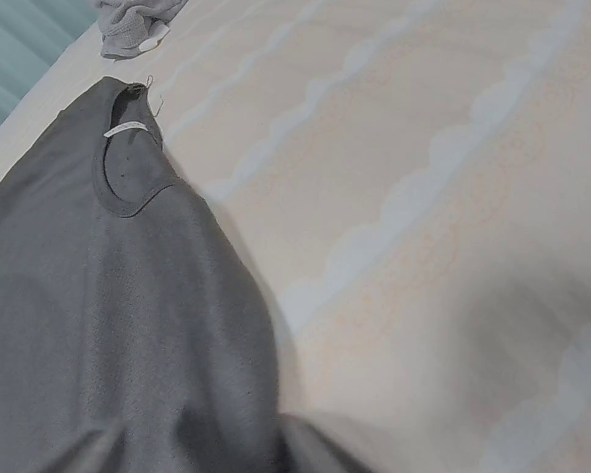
From where the picture was taken, the spot at pixel (3, 196) is about 27.4 centimetres away.
In this image, the depth of the spot at pixel (104, 256) is roughly 15.3 centimetres.
Measured point to point, the spot at pixel (104, 256) and the spot at pixel (220, 113) are 11.3 centimetres apart.
Seen from the camera, the spot at pixel (157, 67) lies further off than the spot at pixel (265, 75) by about 8.8 centimetres.
Seen from the camera, the spot at pixel (220, 113) lies at a depth of 19.1 centimetres.
The estimated depth of the spot at pixel (224, 132) from the camera is 17.9 centimetres.
The z-distance from the camera to the spot at pixel (285, 294) is 11.7 centimetres.
